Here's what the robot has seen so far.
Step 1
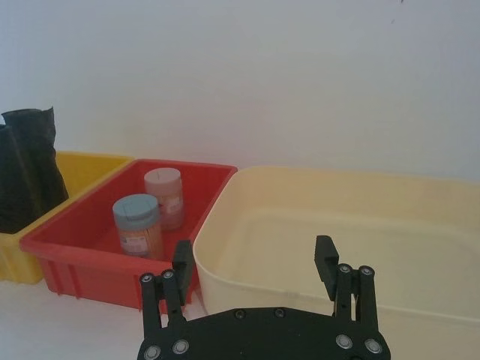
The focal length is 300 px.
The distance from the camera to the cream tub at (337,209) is 17.4 in.
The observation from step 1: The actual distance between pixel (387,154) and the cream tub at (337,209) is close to 4.7 in.
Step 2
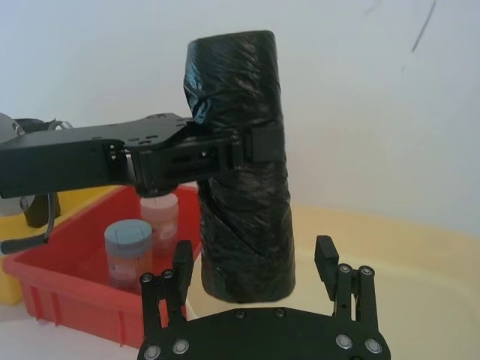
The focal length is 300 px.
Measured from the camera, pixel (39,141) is 5.6 in away.
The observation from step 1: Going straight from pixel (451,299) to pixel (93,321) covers 14.7 in.
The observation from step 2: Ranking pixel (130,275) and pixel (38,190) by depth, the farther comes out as pixel (130,275).
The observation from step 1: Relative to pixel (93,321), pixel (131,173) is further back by 6.8 in.
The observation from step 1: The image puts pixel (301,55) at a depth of 16.6 in.
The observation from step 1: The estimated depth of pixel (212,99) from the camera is 19.2 in.
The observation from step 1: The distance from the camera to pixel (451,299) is 12.4 in.
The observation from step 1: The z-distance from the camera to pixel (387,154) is 18.0 in.
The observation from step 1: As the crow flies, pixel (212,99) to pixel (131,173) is 6.9 in.
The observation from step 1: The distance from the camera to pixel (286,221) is 17.2 in.
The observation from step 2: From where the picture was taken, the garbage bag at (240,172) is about 6.1 in away.
